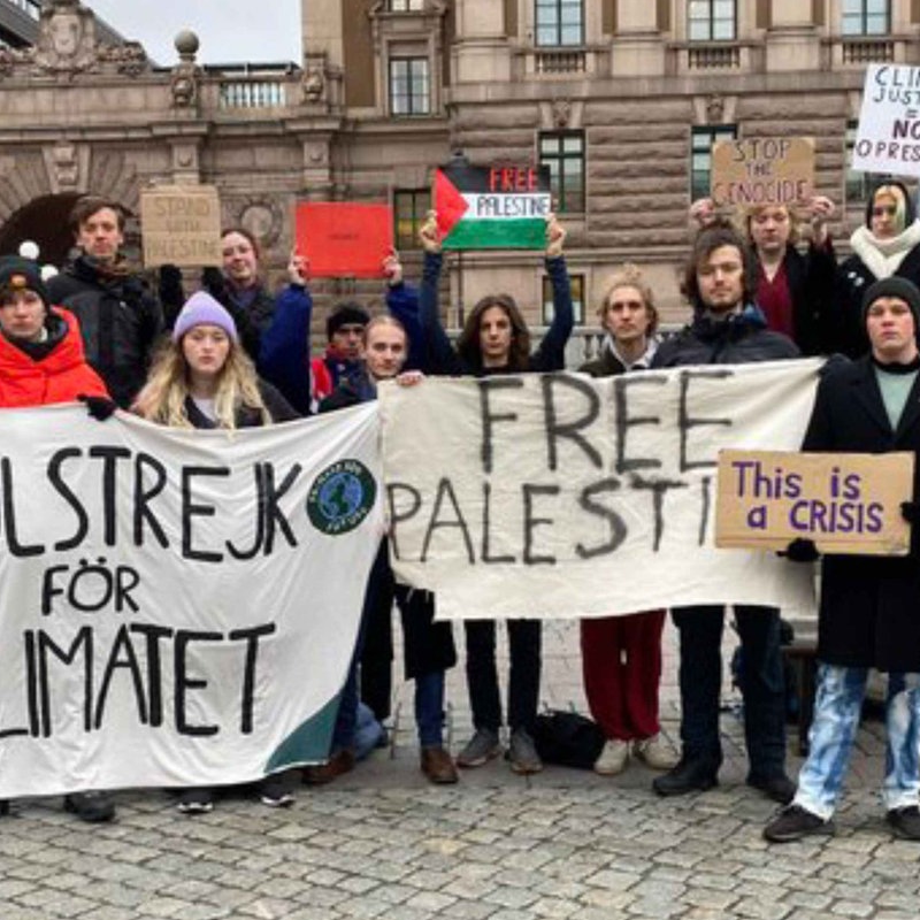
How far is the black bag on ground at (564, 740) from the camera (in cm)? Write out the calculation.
Endpoints: (533, 739), (604, 739)
Physical size ≈ 33.3 cm
Size in the image = 604 - 533 = 71 px
Focal length ≈ 1320 px
Depth = focal length × physical size / size in the image = 1320 × 33.3 / 71 = 619.1 cm
